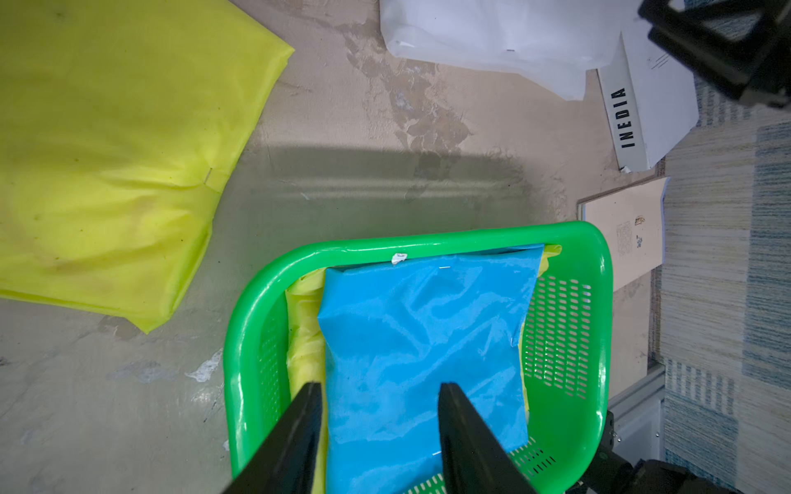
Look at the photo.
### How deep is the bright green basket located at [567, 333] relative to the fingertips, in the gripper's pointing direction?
~17.6 centimetres.

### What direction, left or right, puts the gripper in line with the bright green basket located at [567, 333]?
Right.

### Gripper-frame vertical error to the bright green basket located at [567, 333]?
Down 14.3 centimetres.

